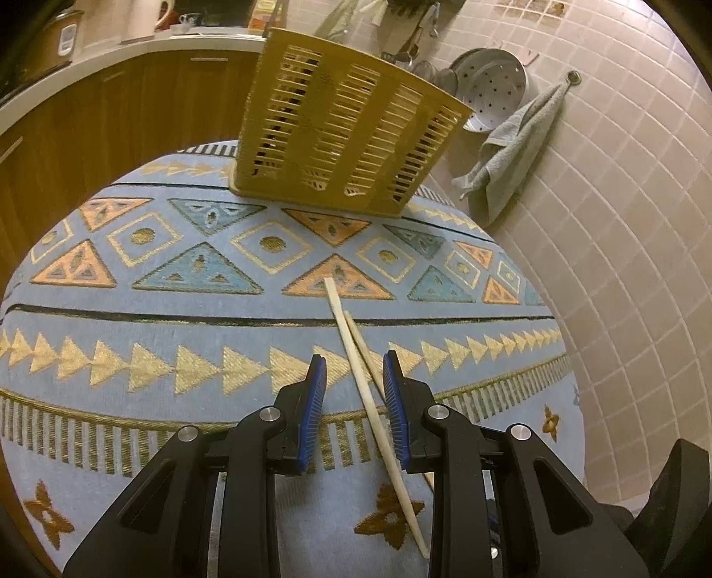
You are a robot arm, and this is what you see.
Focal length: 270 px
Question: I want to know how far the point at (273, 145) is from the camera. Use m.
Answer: 0.185

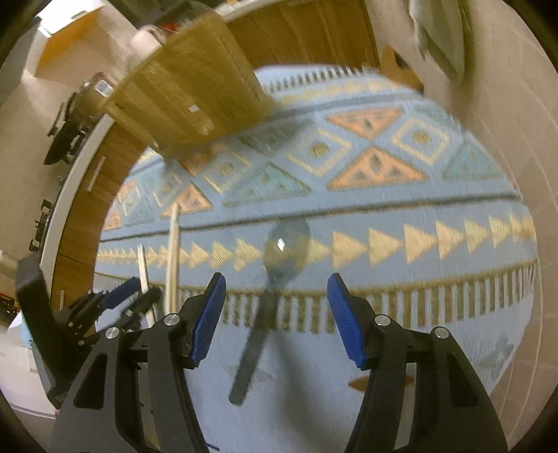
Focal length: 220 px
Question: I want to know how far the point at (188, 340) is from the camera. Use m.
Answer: 0.069

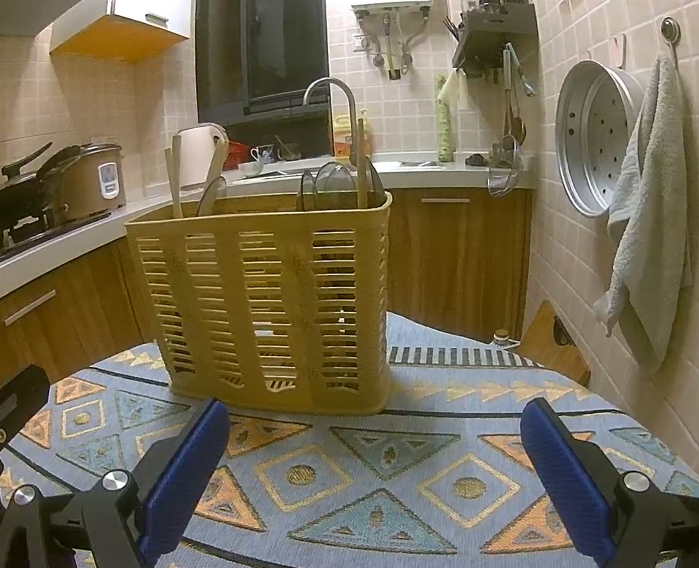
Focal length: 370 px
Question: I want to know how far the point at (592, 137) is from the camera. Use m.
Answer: 0.542

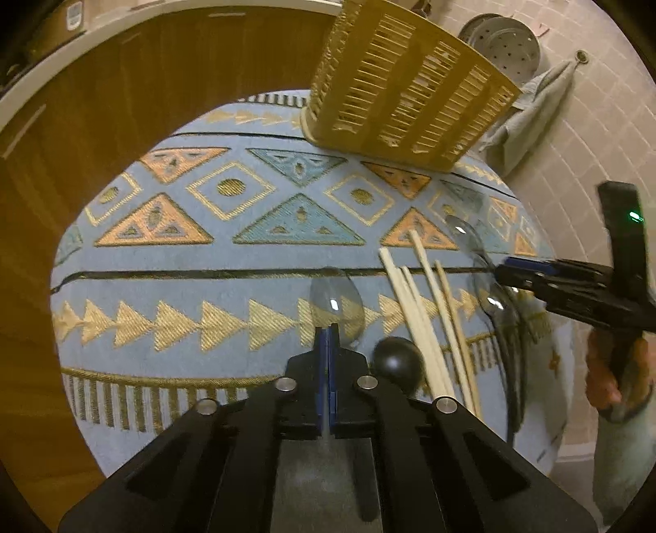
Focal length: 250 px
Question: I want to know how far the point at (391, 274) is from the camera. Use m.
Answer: 0.171

